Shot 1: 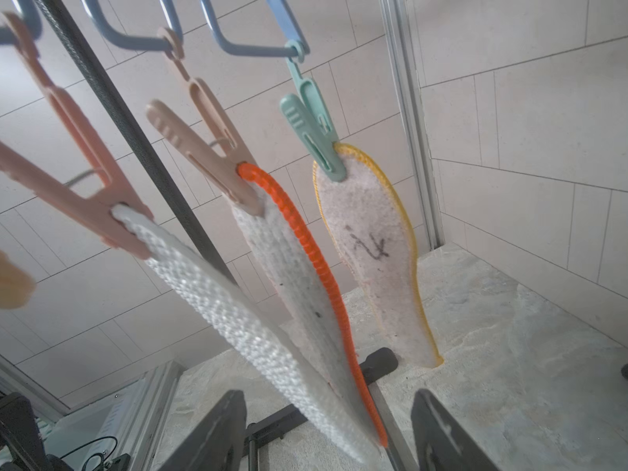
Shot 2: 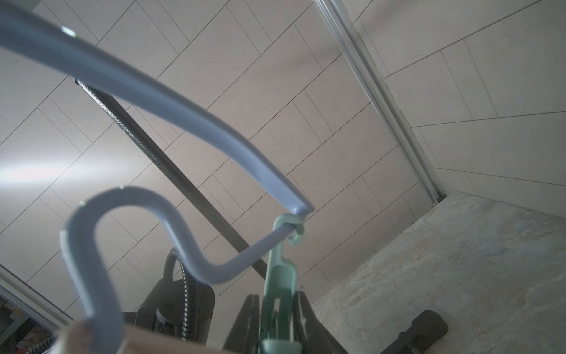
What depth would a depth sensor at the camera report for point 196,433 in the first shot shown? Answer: 0.071 m
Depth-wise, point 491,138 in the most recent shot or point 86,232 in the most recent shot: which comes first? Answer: Point 86,232 in the most recent shot
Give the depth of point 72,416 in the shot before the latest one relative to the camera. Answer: 0.670 m
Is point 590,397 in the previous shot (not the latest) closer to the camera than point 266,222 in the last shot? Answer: Yes
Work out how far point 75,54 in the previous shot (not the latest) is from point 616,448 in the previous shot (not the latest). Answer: 0.596 m
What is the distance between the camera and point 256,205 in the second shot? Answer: 0.559 m
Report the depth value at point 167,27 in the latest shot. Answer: 0.463 m
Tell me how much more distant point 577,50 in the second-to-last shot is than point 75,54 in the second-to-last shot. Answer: 0.040 m
